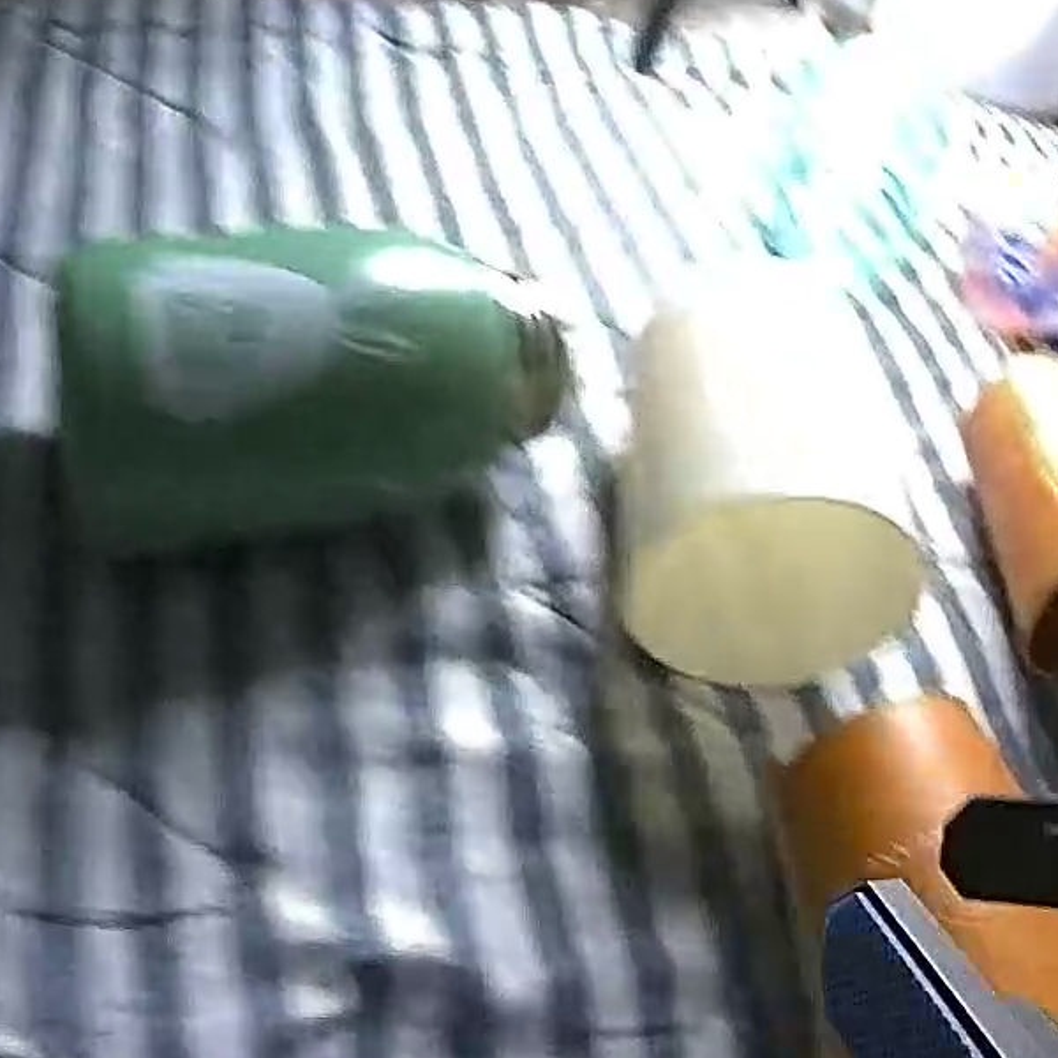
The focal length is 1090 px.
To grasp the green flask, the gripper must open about 7.3 cm.
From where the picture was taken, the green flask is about 24.0 cm away.
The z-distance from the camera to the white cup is 24.6 cm.
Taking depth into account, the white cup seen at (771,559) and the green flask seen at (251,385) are 12.8 cm apart.
